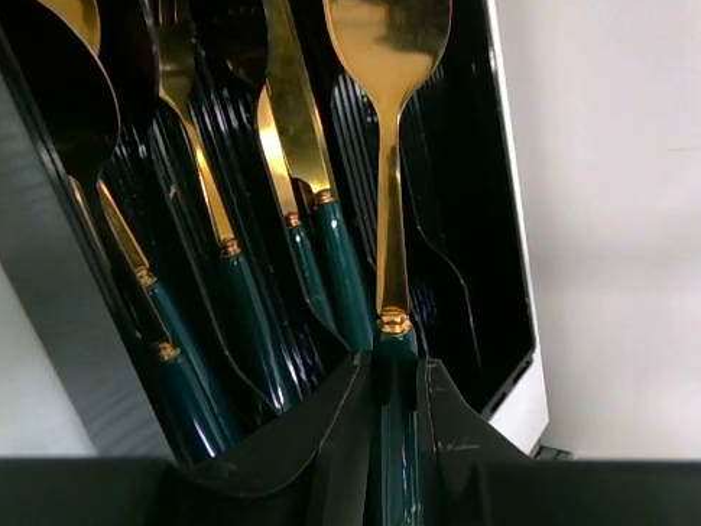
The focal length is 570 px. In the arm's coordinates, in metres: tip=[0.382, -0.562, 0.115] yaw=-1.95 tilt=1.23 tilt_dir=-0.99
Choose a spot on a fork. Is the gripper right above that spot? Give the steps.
Fork: pixel (389, 9)
Spot straight below the gripper: (211, 351)
Offset right in the image ≈ -0.009 m, ignoring height (the point only appears right of the landing spot because of the viewpoint)
Offset up in the image ≈ 0.089 m
Image right, in the arm's axes = (cos(yaw), sin(yaw)) = (cos(-1.95), sin(-1.95)) = (-0.370, -0.929)
Image up, in the arm's axes = (-sin(yaw), cos(yaw)) = (0.929, -0.370)
Move = offset right × image right + offset up × image up = -0.009 × (-0.370, -0.929) + 0.089 × (0.929, -0.370) = (0.086, -0.025) m
Target = tip + move = (0.382, -0.562) + (0.086, -0.025) = (0.468, -0.587) m
Length of the move = √(0.086² + (-0.025)²) = 0.090 m
Lined up (within 0.02 m)? 0.090 ≥ 0.02, so no
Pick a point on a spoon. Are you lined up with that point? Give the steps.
Spoon: pixel (71, 88)
Spot straight below the gripper: (211, 351)
Offset right in the image ≈ -0.052 m
Offset up in the image ≈ 0.069 m
Image right, in the arm's axes = (cos(yaw), sin(yaw)) = (cos(-1.95), sin(-1.95)) = (-0.370, -0.929)
Image up, in the arm's axes = (-sin(yaw), cos(yaw)) = (0.929, -0.370)
Move = offset right × image right + offset up × image up = -0.052 × (-0.370, -0.929) + 0.069 × (0.929, -0.370) = (0.083, 0.023) m
Target = tip + move = (0.382, -0.562) + (0.083, 0.023) = (0.465, -0.539) m
Length of the move = √(0.083² + 0.023²) = 0.086 m
Lined up (within 0.02 m)? 0.086 ≥ 0.02, so no
